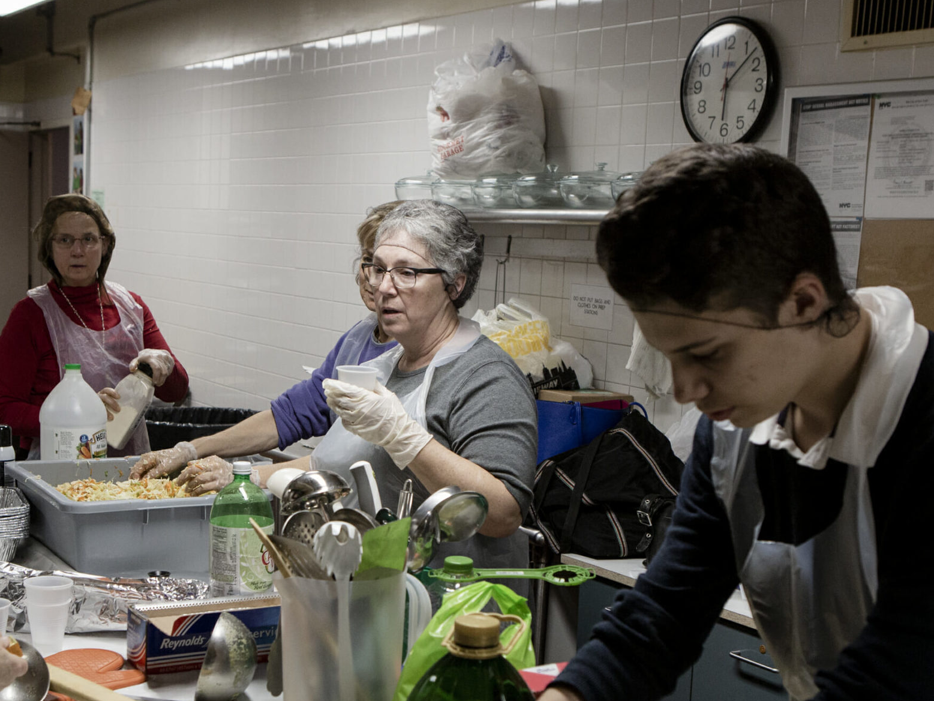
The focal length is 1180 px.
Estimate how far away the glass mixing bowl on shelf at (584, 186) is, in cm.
398.2
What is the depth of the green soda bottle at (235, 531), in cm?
248.8
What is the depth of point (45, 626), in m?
2.250
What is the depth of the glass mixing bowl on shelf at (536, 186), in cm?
416.4
